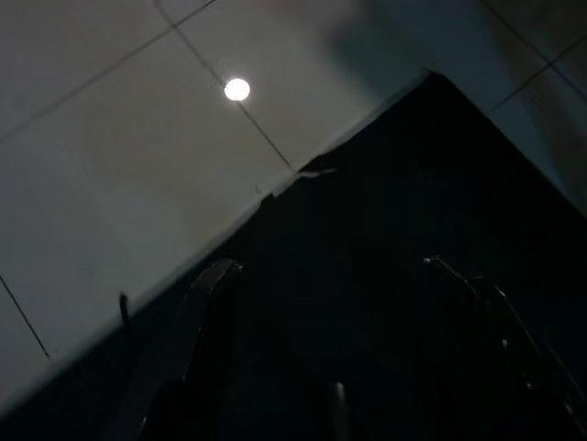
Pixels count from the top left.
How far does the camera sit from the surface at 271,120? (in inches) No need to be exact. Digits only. 29
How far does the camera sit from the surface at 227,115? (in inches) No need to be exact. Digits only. 29
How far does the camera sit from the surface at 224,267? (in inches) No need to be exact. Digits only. 4
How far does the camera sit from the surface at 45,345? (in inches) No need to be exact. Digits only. 23
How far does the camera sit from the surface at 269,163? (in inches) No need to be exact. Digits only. 27
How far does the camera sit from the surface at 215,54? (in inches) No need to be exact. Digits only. 30
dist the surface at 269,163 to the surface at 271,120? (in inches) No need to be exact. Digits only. 4
